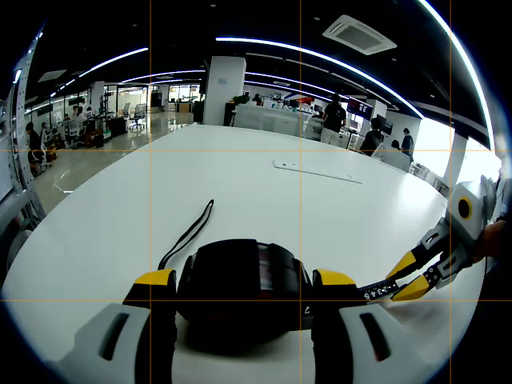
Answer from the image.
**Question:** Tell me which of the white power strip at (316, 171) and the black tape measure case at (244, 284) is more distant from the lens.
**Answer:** The white power strip

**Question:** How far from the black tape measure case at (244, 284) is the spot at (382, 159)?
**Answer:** 62.4 in

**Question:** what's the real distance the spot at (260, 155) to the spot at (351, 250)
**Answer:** 15.1 in

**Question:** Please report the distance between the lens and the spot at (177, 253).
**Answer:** 6.6 in

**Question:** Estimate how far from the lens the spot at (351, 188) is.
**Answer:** 15.9 in

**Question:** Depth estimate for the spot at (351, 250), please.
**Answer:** 8.1 in

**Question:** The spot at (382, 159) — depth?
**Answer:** 43.9 in

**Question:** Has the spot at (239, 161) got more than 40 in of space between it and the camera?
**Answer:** Nope

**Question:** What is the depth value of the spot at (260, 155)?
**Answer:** 20.0 in

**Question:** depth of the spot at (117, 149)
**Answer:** 97.7 in

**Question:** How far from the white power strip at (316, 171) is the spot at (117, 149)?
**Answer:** 141.0 in

